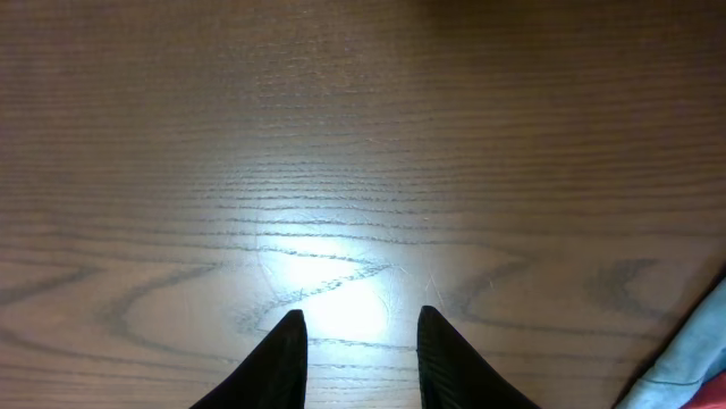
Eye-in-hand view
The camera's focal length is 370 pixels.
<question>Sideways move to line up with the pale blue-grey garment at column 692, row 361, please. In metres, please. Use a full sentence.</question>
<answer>The lateral shift required before the jaws line up with the pale blue-grey garment at column 692, row 361 is 0.208 metres right.</answer>
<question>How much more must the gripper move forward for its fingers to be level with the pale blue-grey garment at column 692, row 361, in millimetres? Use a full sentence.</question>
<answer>Measured along the approach axis, the fingertips are short of the pale blue-grey garment at column 692, row 361 by 97 millimetres.</answer>
